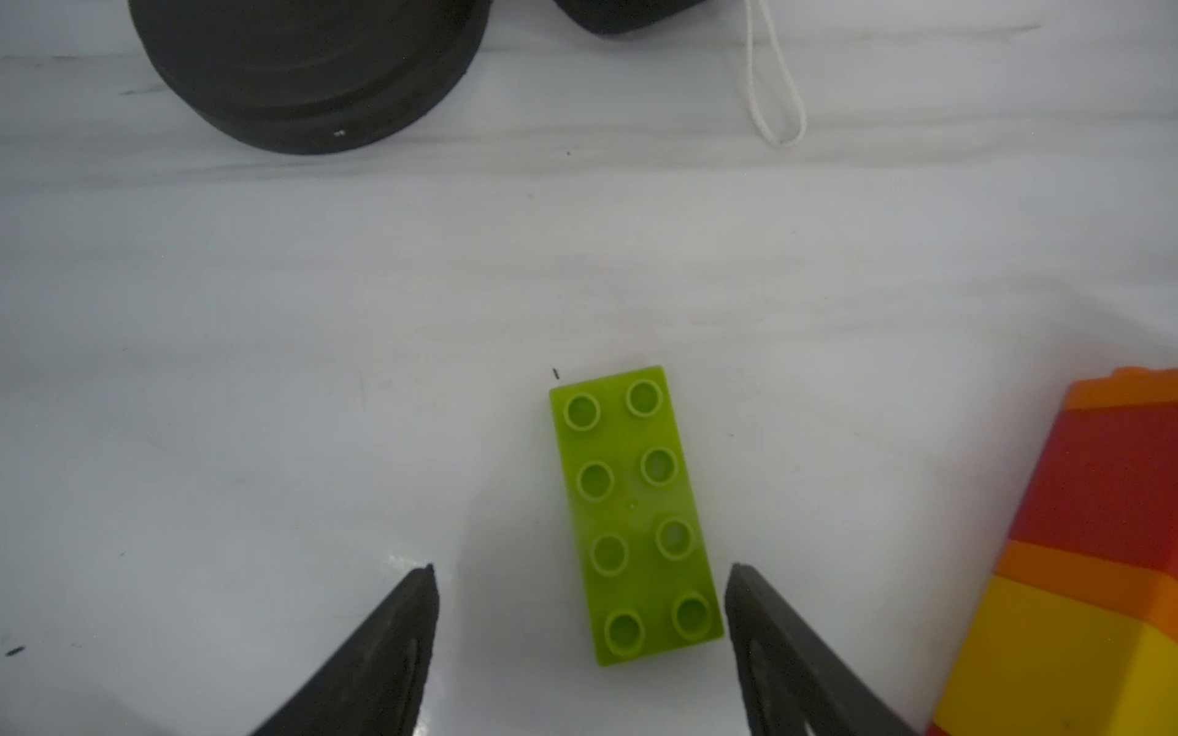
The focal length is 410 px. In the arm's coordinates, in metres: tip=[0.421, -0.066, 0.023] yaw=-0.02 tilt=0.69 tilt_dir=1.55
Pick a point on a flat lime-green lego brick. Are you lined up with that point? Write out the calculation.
Flat lime-green lego brick: at (634, 516)
Where the gripper would land if lowered straight down: (584, 587)
Error right in the image ~ 0.013 m
Error up in the image ~ 0.015 m
Image right, in the arm's axes = (cos(yaw), sin(yaw)) = (cos(-0.02), sin(-0.02)) = (1.000, -0.020)
Image up, in the arm's axes = (-sin(yaw), cos(yaw)) = (0.020, 1.000)
Move = error right * image right + error up * image up = 0.013 * (1.000, -0.020) + 0.015 * (0.020, 1.000) = (0.013, 0.015) m
Goal = tip + move = (0.421, -0.066) + (0.013, 0.015) = (0.434, -0.051) m
Length of the move = sqrt(0.013**2 + 0.015**2) = 0.01985 m
Lined up (within 0.02 m)? 0.01985 < 0.02, so yes
